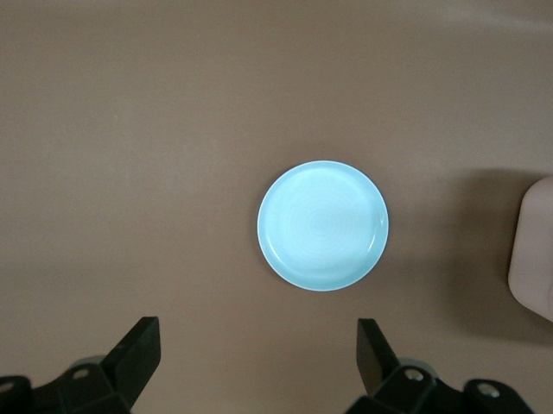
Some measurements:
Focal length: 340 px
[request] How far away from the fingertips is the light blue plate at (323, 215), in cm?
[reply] Estimated at 33.7 centimeters.
